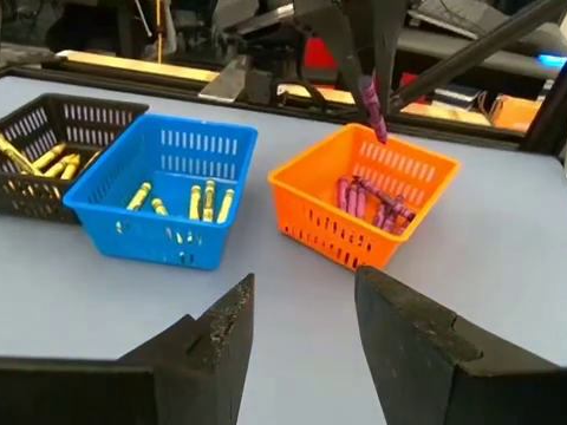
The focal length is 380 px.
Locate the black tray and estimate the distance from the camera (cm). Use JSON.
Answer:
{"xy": [39, 154], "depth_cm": 36.3}

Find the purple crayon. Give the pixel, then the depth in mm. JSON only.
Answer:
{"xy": [373, 111], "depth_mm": 260}

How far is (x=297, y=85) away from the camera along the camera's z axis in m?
0.526

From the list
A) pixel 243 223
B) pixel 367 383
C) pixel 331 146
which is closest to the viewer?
pixel 367 383

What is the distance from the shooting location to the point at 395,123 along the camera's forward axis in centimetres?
54.2

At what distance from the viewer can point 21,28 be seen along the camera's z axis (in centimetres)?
320.3

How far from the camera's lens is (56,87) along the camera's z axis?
501 millimetres

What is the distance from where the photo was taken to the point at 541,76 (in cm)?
69.2

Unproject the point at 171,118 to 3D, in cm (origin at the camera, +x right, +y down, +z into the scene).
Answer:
(-10.7, -8.9, 35.9)

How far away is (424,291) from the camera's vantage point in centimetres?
29.9

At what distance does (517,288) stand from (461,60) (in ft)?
0.869

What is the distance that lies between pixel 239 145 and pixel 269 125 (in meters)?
0.137

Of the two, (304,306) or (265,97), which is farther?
(265,97)

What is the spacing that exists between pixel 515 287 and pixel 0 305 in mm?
379

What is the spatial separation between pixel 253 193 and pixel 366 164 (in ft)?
0.399

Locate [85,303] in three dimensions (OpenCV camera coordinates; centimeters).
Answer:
(-13.2, 6.1, 24.6)

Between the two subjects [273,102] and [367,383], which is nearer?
[367,383]

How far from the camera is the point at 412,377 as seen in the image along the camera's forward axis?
71 millimetres

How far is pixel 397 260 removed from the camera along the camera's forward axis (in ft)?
1.059
